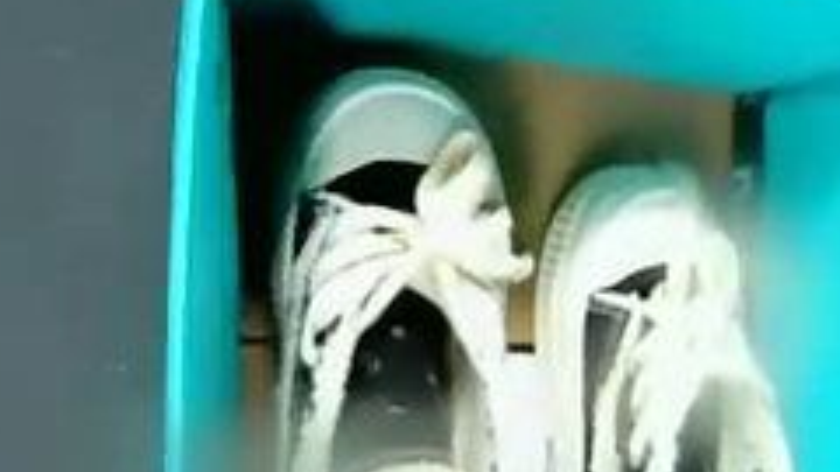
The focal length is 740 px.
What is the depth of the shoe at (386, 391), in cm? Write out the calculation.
Real size ≈ 7.1 cm
Endpoints: (281, 374), (488, 408)
Size in pixels = √((488 - 281)² + (408 - 374)²) = 210 px
Distance from the camera = focal length · real size / size in pixels = 740 · 7.1 / 210 = 25.0 cm
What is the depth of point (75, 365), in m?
0.313
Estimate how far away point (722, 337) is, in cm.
26.8
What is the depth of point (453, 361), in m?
0.254
